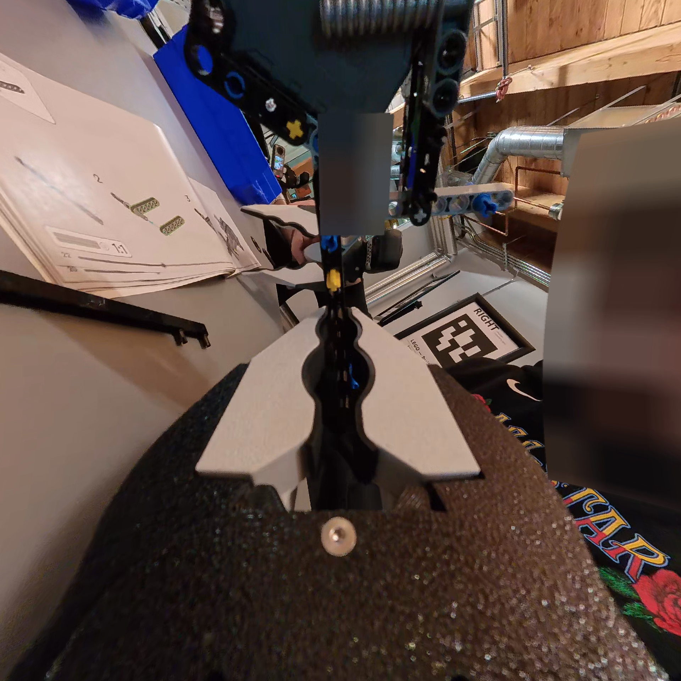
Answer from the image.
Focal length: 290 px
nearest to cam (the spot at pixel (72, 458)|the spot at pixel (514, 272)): The spot at pixel (72, 458)
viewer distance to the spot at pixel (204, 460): 6.7 centimeters
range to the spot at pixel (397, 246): 32.1 centimeters
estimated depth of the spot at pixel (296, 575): 4.5 centimeters
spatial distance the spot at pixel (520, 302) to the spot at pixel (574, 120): 169.6 centimeters
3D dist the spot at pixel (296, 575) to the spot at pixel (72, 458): 9.1 centimeters
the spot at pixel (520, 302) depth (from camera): 325.3 centimeters
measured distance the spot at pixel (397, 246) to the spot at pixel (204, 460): 30.3 centimeters
